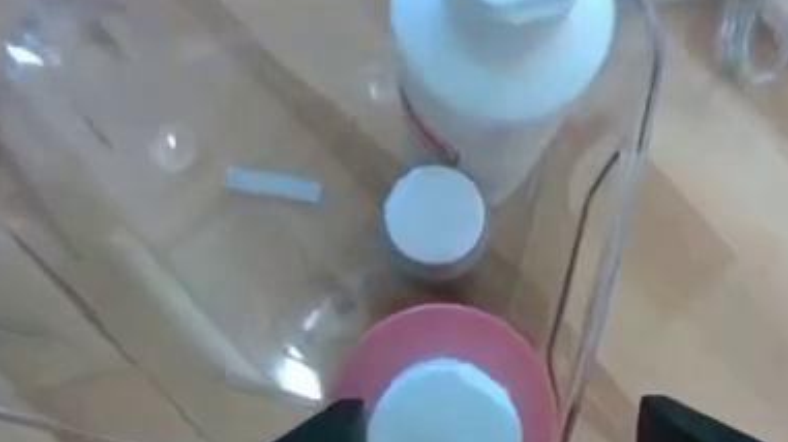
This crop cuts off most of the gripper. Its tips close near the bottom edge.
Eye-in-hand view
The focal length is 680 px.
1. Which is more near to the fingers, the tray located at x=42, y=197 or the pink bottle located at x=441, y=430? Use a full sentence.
Between the tray located at x=42, y=197 and the pink bottle located at x=441, y=430, the end effector is closest to the pink bottle.
